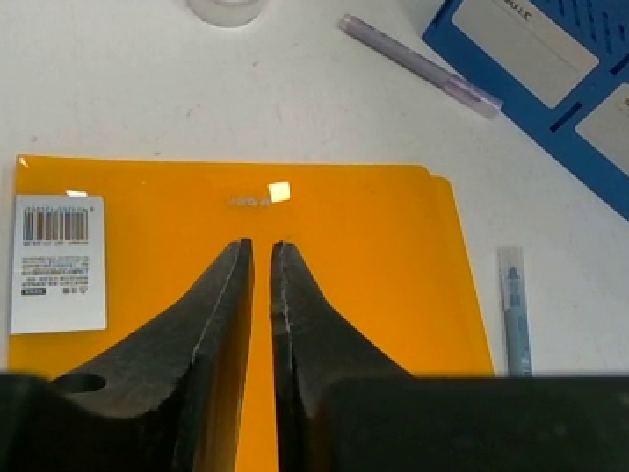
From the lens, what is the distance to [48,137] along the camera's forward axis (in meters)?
0.36

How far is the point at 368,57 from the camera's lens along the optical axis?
451mm

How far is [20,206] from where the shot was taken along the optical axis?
0.33 meters

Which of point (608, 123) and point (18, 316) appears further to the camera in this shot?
point (608, 123)

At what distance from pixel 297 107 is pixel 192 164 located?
0.262ft

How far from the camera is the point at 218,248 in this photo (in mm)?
362

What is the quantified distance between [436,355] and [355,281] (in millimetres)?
58

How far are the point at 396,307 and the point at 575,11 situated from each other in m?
0.19

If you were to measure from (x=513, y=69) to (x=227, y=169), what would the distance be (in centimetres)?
19.4

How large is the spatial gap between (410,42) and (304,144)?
12.0cm

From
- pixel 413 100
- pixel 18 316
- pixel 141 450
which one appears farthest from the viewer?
pixel 413 100

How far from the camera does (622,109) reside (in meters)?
0.40

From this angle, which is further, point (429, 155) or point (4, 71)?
point (429, 155)

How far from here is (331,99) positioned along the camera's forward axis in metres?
0.43

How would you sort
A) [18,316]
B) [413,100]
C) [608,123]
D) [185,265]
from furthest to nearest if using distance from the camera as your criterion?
[413,100]
[608,123]
[185,265]
[18,316]

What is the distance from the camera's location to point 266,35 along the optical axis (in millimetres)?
434

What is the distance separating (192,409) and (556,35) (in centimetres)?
39.0

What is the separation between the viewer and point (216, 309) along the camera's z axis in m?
0.10

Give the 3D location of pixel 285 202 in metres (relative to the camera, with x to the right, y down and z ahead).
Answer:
(-0.016, -0.019, 0.385)

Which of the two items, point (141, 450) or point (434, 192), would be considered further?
point (434, 192)

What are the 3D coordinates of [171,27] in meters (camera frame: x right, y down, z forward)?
(-0.089, -0.130, 0.417)

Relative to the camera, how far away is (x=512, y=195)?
1.428ft

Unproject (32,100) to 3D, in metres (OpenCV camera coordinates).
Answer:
(-0.156, -0.075, 0.371)
